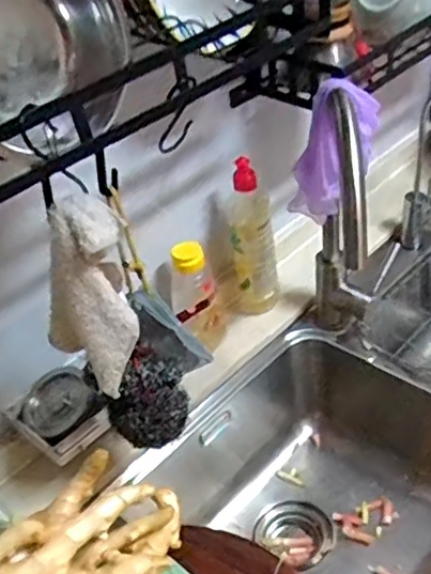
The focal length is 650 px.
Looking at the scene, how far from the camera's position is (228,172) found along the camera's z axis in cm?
89.3

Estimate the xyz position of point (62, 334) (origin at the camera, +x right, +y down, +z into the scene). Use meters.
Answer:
(-0.133, 0.044, 0.594)

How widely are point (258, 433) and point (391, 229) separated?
407mm

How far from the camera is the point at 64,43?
56.5 centimetres

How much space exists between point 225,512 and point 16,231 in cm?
48.3

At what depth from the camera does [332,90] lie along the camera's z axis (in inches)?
26.63

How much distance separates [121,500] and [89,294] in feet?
0.575

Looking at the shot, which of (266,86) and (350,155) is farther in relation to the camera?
(266,86)

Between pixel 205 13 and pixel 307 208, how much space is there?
218 millimetres

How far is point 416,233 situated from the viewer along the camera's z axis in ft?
3.423

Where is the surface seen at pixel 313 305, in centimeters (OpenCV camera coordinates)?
(14.2, 2.7, 94.2)

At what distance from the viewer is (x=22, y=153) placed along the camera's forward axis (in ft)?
1.685

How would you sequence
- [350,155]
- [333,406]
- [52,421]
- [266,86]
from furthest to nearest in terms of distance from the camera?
1. [333,406]
2. [266,86]
3. [52,421]
4. [350,155]

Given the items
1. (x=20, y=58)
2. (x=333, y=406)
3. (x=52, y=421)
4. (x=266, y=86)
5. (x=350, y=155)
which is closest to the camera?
(x=20, y=58)

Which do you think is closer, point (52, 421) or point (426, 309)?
point (52, 421)

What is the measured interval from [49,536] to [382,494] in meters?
0.531

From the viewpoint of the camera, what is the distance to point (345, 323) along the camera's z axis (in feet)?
3.076

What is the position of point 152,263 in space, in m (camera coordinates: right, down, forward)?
(-0.079, -0.027, 0.870)

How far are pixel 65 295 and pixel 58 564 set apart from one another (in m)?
0.220

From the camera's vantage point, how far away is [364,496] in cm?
91.3

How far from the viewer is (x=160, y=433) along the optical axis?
0.621m

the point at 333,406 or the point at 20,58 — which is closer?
the point at 20,58

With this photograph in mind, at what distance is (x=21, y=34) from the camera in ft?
1.790
